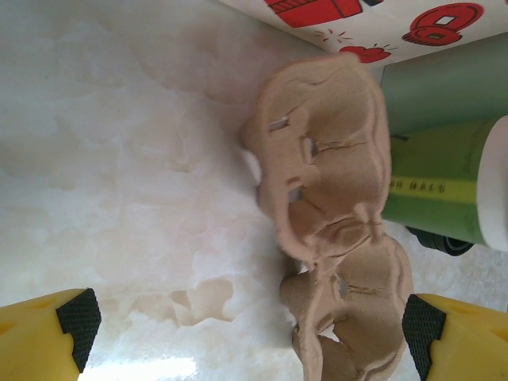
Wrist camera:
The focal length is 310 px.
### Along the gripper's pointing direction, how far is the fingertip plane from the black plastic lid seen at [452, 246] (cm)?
It's 16.1 cm.

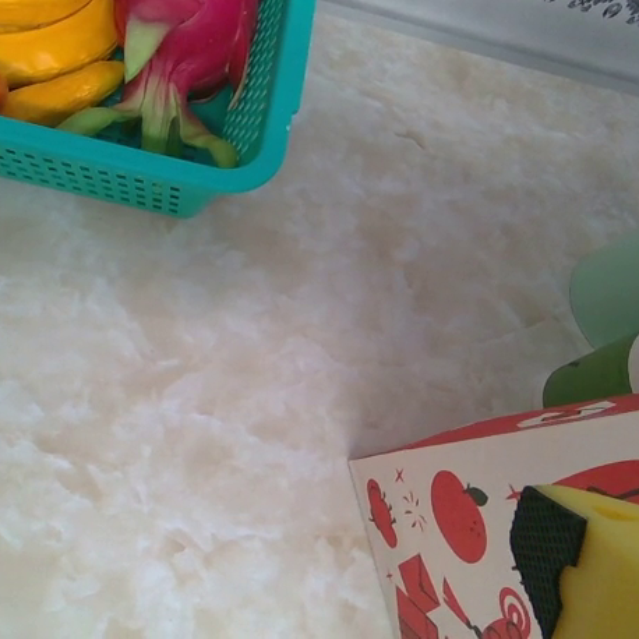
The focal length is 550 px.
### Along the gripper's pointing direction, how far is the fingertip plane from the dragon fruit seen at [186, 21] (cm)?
It's 30.4 cm.

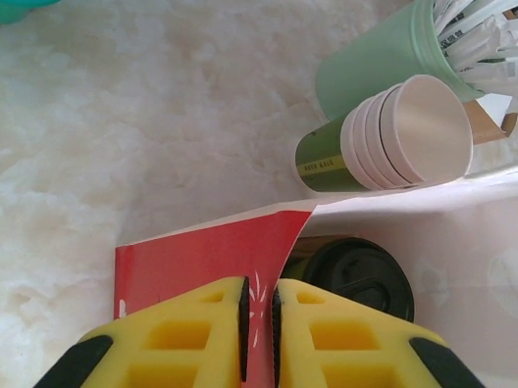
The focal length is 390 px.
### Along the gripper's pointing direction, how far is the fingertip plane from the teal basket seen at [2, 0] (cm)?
It's 15.7 cm.

